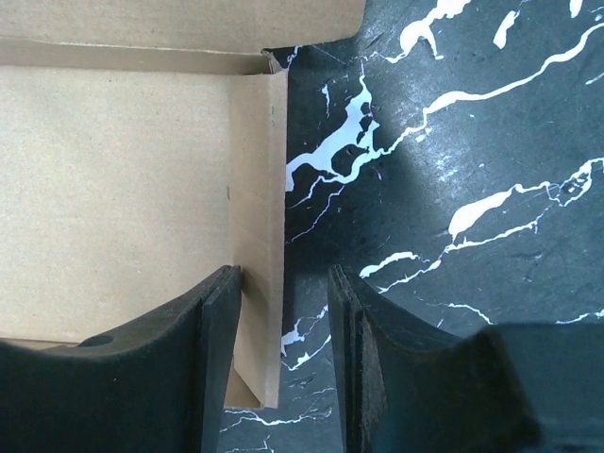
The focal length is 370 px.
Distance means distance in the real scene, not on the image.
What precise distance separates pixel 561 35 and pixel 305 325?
0.147 m

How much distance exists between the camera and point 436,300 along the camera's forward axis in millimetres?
160

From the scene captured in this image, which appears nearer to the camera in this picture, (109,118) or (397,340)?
(397,340)

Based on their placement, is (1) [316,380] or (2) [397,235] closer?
(2) [397,235]

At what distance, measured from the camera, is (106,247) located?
162 millimetres

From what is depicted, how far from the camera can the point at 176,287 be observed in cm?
16.8

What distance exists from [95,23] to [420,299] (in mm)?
166

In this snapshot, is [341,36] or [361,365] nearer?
[361,365]

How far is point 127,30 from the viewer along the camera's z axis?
13.2cm

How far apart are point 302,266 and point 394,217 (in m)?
0.045

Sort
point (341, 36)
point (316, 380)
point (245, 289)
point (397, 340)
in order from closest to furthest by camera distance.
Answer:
point (397, 340) < point (341, 36) < point (245, 289) < point (316, 380)

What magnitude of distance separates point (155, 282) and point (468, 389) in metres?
0.153

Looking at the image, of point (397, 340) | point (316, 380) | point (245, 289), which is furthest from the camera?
point (316, 380)

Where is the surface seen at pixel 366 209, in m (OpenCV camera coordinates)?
(0.026, -0.008, 0.150)

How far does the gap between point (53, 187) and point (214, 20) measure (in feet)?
0.317

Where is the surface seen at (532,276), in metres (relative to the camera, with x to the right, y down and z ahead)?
(0.094, 0.019, 0.150)

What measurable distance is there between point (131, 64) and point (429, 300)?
152 millimetres

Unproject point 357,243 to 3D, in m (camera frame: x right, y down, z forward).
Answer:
(0.023, 0.006, 0.156)

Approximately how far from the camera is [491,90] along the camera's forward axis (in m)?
0.129

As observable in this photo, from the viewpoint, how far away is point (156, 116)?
0.143 metres

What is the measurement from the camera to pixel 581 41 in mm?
121

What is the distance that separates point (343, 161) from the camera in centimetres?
14.5

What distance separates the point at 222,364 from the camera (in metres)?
0.115
